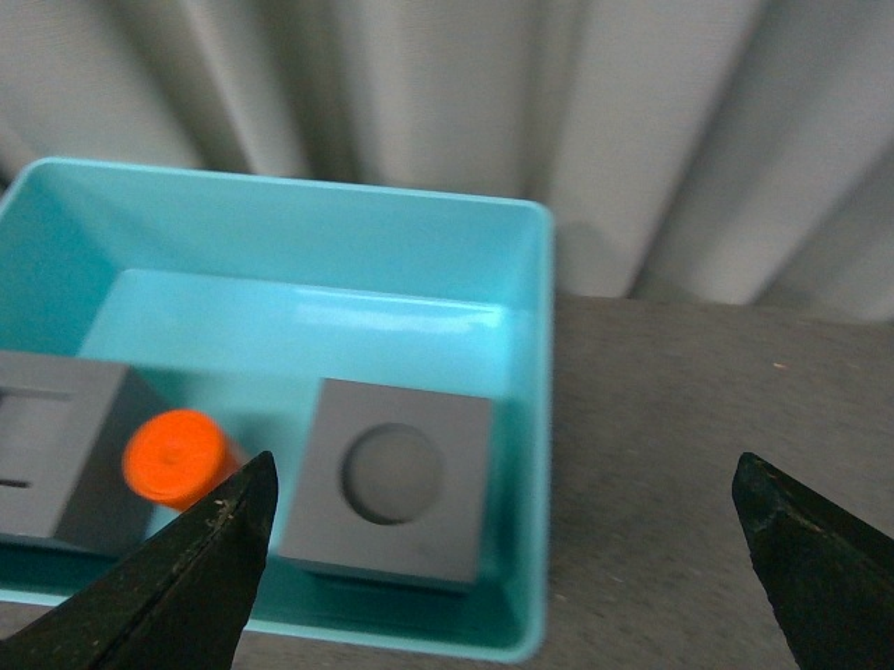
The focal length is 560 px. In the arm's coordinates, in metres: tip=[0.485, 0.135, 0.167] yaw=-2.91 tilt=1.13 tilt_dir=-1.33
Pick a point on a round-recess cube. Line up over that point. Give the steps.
Round-recess cube: at (398, 482)
Spot straight below the gripper: (465, 638)
Offset right in the picture: about -0.034 m
Offset up in the picture: about 0.060 m
Picture right, in the arm's axes = (cos(yaw), sin(yaw)) = (cos(-2.91), sin(-2.91)) = (-0.973, -0.230)
Picture up, in the arm's axes = (-sin(yaw), cos(yaw)) = (0.230, -0.973)
Move = offset right * picture right + offset up * picture up = -0.034 * (-0.973, -0.230) + 0.060 * (0.230, -0.973) = (0.047, -0.051) m
New position = tip + move = (0.485, 0.135) + (0.047, -0.051) = (0.532, 0.084) m
Distance to move = sqrt(0.047^2 + (-0.051)^2) = 0.069 m
Lined up before moving (within 0.02 m)? 0.069 >= 0.02, so no
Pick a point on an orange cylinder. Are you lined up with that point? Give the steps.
Orange cylinder: at (175, 455)
Spot straight below the gripper: (465, 638)
Offset right in the picture: about -0.141 m
Offset up in the picture: about 0.067 m
Picture right, in the arm's axes = (cos(yaw), sin(yaw)) = (cos(-2.91), sin(-2.91)) = (-0.973, -0.230)
Picture up, in the arm's axes = (-sin(yaw), cos(yaw)) = (0.230, -0.973)
Move = offset right * picture right + offset up * picture up = -0.141 * (-0.973, -0.230) + 0.067 * (0.230, -0.973) = (0.153, -0.033) m
New position = tip + move = (0.485, 0.135) + (0.153, -0.033) = (0.638, 0.102) m
Distance to move = sqrt(0.153^2 + (-0.033)^2) = 0.157 m
Lined up (within 0.02 m)? 0.157 >= 0.02, so no
